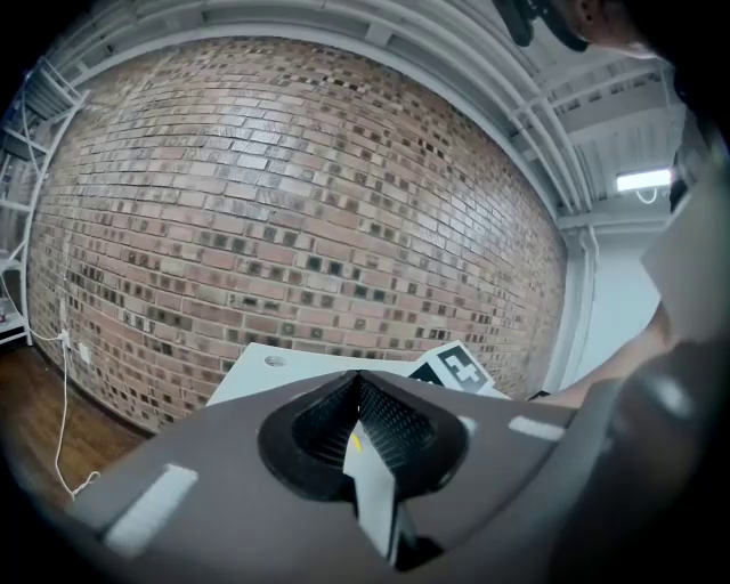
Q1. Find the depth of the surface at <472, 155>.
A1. 79.4 cm

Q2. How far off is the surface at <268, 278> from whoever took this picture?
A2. 52.9 cm

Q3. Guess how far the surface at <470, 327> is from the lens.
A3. 84.5 cm

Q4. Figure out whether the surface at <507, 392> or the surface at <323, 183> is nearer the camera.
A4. the surface at <323, 183>

